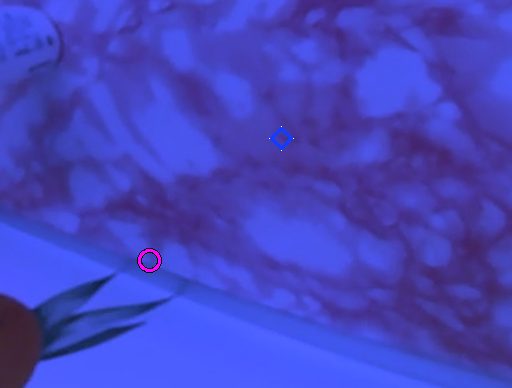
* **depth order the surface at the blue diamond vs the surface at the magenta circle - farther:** The surface at the magenta circle.
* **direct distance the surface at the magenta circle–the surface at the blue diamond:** 192 mm.
